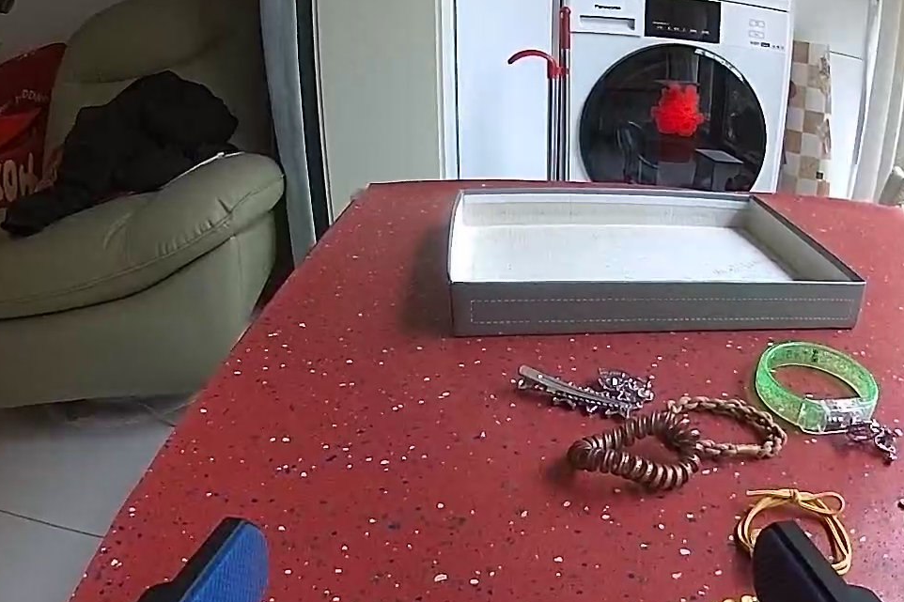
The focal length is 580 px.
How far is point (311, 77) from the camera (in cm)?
106.3
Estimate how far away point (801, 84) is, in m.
1.301
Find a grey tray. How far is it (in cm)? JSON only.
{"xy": [652, 303], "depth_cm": 34.9}
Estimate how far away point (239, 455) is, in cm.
26.5
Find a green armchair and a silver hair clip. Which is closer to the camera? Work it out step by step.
Green armchair: at (107, 269), depth ≈ 86.9 cm
Silver hair clip: at (578, 397), depth ≈ 29.4 cm
Depths: 29.4 < 86.9
Answer: silver hair clip
